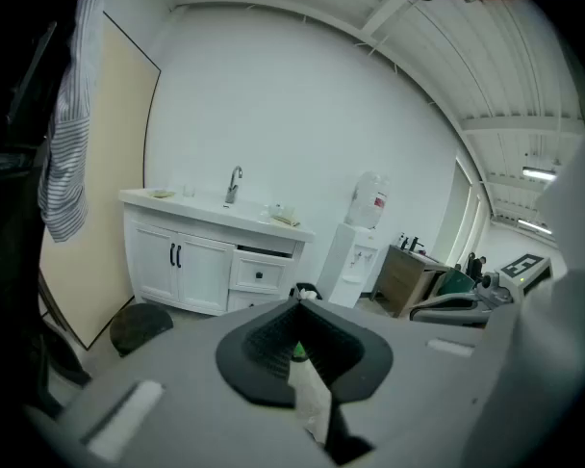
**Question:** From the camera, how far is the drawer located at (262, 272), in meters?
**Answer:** 0.676 m

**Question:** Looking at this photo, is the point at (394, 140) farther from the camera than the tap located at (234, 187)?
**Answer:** yes

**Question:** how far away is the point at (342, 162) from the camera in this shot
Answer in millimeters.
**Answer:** 1082 mm

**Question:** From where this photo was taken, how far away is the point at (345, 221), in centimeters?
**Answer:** 122.2 cm

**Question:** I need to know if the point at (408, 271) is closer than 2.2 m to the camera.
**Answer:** yes

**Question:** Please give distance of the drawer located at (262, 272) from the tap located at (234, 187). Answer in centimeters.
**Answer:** 58.7 cm

